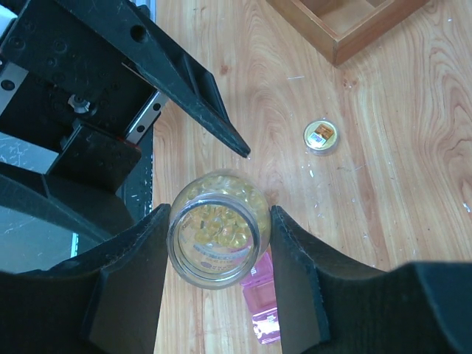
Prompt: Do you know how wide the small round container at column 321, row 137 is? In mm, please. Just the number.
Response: 38

